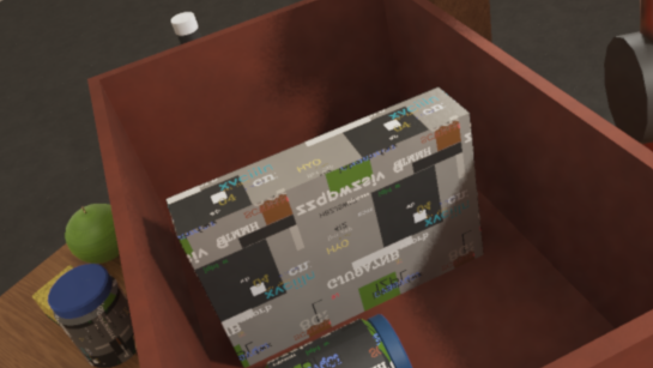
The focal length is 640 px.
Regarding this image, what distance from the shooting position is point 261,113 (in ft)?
2.886

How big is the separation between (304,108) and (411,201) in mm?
311

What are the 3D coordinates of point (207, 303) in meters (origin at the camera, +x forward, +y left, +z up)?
(0.761, 0.138, -0.140)

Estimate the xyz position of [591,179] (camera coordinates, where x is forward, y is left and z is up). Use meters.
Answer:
(0.552, -0.229, 0.004)

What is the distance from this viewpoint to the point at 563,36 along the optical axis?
231.8 cm

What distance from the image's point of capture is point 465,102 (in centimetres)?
73.6

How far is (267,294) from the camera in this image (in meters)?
0.635

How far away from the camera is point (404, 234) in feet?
2.165

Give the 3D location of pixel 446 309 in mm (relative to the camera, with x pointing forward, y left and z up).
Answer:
(680, -127, -133)

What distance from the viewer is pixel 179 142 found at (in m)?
0.858

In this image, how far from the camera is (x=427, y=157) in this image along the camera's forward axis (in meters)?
0.615

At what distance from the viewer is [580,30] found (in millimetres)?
2325

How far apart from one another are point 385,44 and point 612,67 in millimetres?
357

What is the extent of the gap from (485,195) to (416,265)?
159mm

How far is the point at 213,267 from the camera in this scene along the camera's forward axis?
1.945 ft
